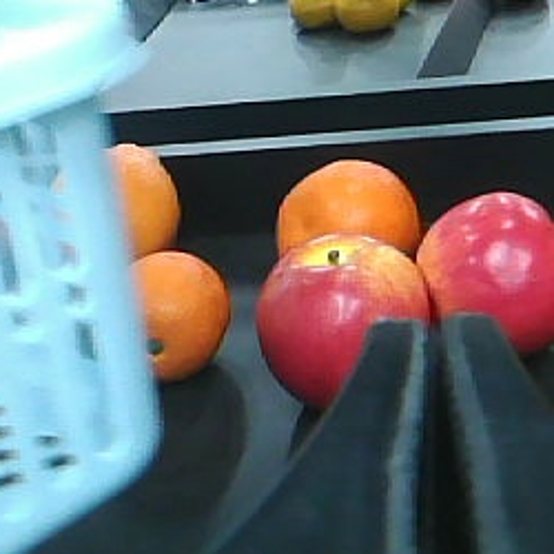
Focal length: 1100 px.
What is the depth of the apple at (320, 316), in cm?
59.7
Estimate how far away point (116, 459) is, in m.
0.385
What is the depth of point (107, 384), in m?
0.373
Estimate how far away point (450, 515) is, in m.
0.099
